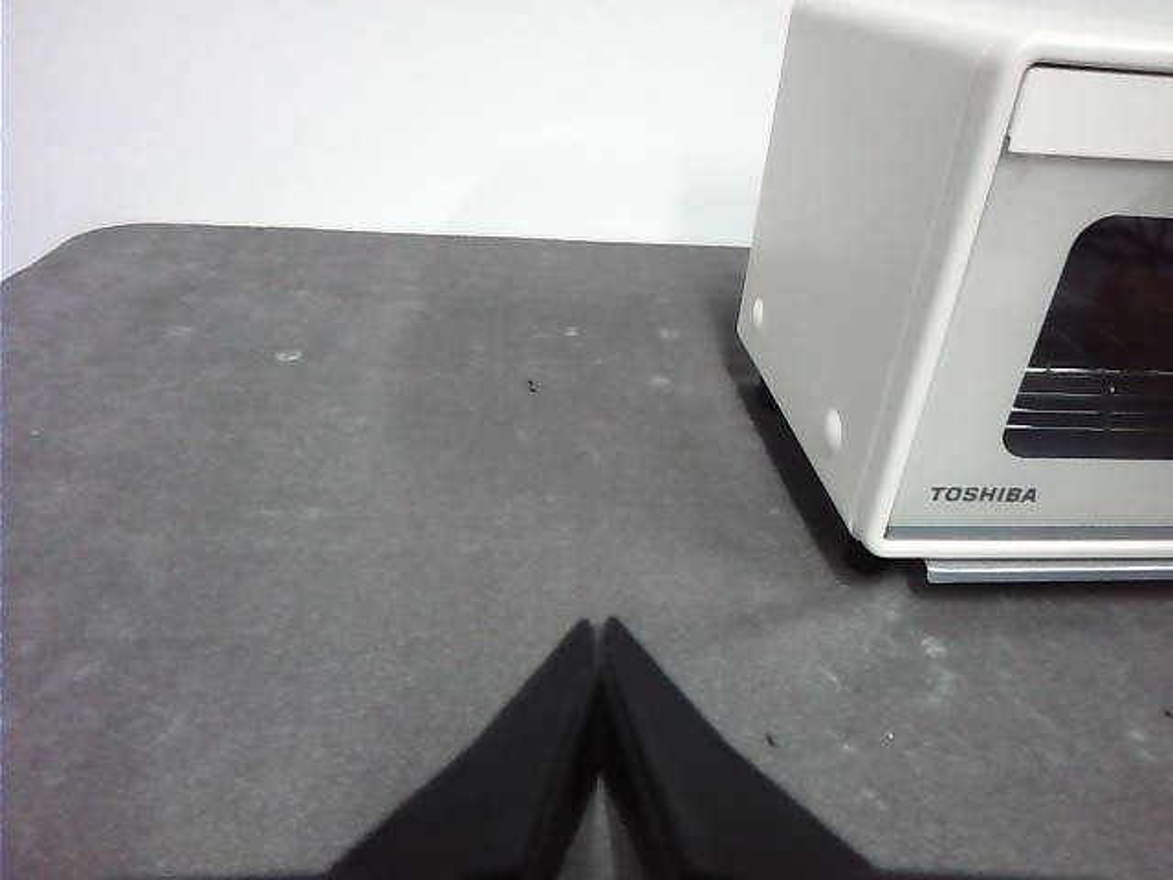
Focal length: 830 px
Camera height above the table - 22 centimetres
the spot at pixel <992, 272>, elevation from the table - 14 centimetres
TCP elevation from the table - 13 centimetres
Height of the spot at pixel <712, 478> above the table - 0 centimetres
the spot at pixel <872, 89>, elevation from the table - 18 centimetres
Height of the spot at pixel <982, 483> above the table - 6 centimetres
